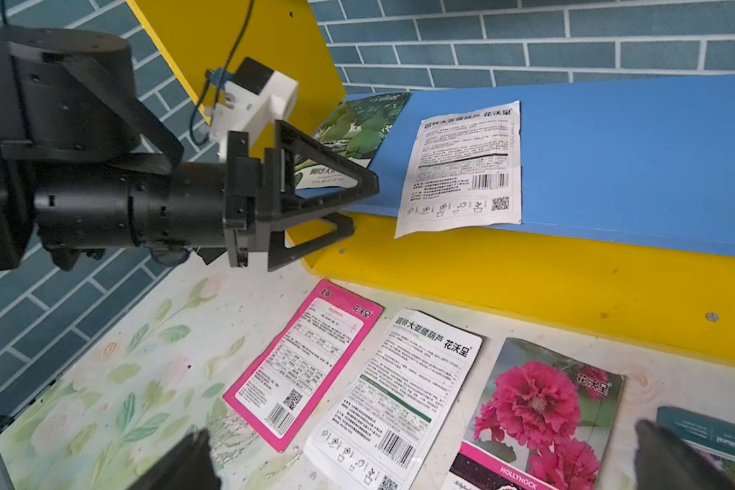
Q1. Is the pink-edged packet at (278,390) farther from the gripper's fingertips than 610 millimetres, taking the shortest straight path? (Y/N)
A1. N.

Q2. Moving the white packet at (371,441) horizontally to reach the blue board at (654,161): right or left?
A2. Right.

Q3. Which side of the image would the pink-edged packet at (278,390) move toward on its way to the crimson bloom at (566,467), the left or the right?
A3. Right.

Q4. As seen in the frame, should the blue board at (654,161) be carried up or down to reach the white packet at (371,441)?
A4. Down.

